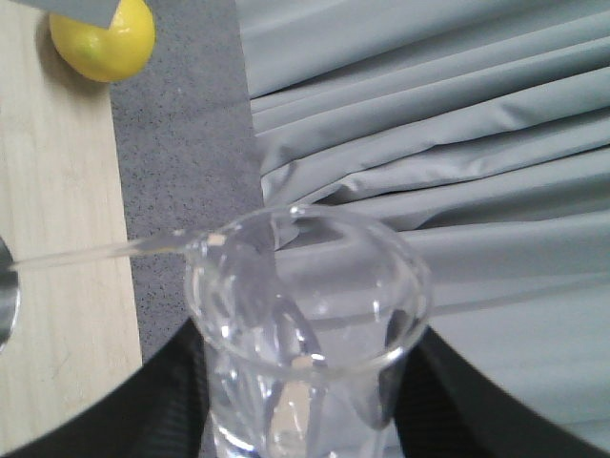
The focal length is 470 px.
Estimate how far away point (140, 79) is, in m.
0.449
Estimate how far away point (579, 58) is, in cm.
56.1
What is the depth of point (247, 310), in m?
0.124
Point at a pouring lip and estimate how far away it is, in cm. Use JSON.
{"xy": [320, 372], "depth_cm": 7.9}
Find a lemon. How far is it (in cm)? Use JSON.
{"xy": [105, 54], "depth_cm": 30.3}
